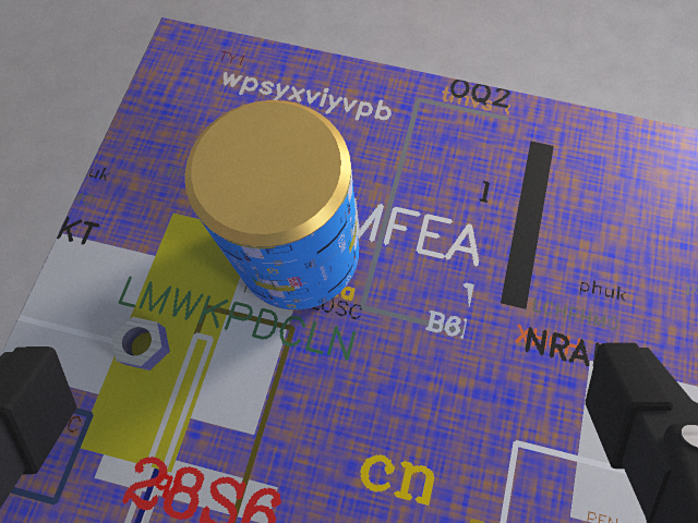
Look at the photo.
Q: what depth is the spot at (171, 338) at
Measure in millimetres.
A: 351 mm
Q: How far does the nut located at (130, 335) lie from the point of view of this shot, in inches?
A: 13.6 in
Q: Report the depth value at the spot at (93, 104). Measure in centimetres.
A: 149.7 cm
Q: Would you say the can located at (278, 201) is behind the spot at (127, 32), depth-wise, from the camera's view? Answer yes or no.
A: no
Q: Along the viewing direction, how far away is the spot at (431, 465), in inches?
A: 12.5 in
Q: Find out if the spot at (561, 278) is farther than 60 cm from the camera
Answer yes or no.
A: no
